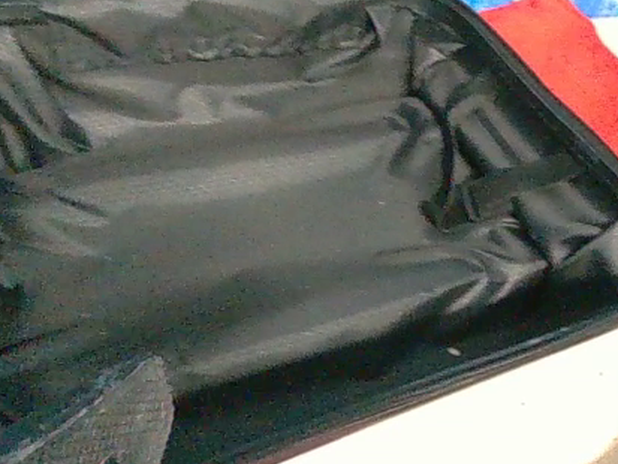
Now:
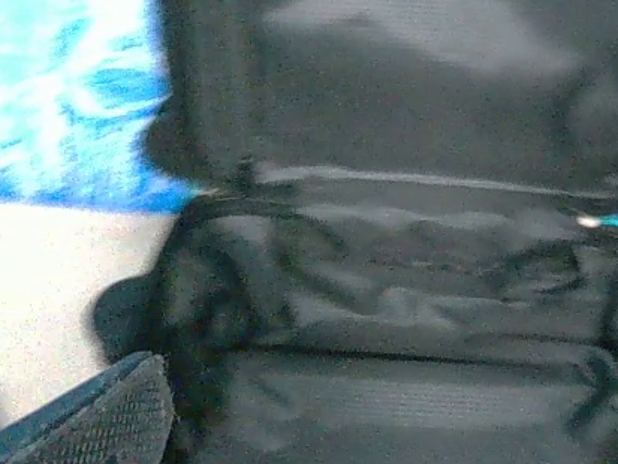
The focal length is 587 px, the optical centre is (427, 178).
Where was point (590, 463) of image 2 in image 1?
[414, 190]
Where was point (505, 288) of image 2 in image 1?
[306, 68]
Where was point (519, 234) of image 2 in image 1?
[306, 2]
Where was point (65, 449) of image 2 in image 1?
on the gripper
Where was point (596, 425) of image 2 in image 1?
[415, 160]
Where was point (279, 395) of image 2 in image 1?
[82, 204]
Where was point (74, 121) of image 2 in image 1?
out of view
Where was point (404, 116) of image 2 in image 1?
out of view
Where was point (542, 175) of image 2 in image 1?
out of view
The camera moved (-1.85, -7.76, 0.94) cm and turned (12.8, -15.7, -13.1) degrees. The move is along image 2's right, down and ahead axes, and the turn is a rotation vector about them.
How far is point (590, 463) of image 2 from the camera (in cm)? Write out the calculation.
In image 1: (414, 190)
Lens distortion: small
Corrected for the turn = (414, 190) rotated by (-12.8, 15.7, 13.1) degrees = (561, 342)
Parallax in y = 342 - 463 = -121 px
Pixels from centre = 342 - 178 = 164 px
Depth = (focal length * move down - pixels from centre * move ahead) / parallax = (587 * (-7.76) - 164 * 0.94) / (-121) = (-4555.12 - 154.16) / (-121) = -4709.28 / (-121) = 38.9 cm
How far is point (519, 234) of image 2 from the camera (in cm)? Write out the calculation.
In image 1: (306, 2)
Lens distortion: small
Corrected for the turn = (306, 2) rotated by (-12.8, 15.7, 13.1) degrees = (496, 135)
Parallax in y = 135 - 234 = -99 px
Pixels from centre = 135 - 178 = -43 px
Depth = (focal length * move down - pixels from centre * move ahead) / parallax = (587 * (-7.76) - (-43) * 0.94) / (-99) = (-4555.12 - (-40.42)) / (-99) = -4514.7 / (-99) = 45.6 cm
